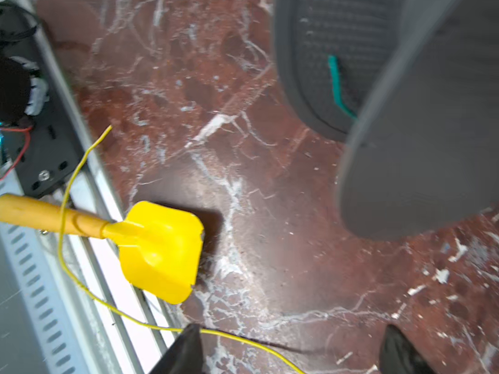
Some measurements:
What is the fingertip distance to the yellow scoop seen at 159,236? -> Roughly 8.5 in.
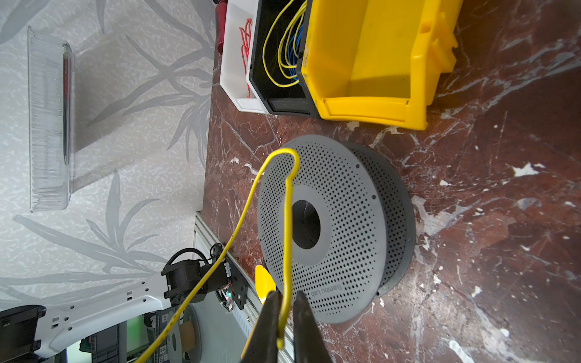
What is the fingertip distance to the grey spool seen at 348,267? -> Roughly 4.9 in.
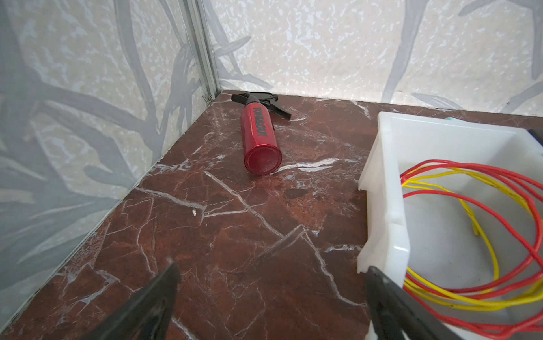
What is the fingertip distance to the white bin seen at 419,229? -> Roughly 6.9 in.
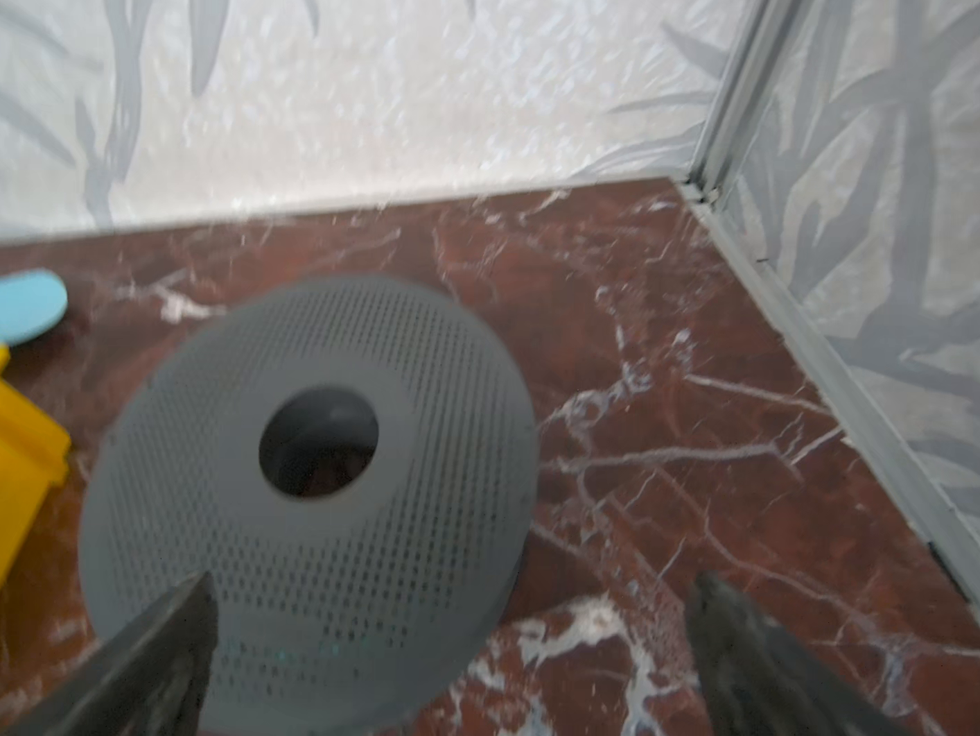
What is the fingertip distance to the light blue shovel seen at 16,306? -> Roughly 16.7 in.
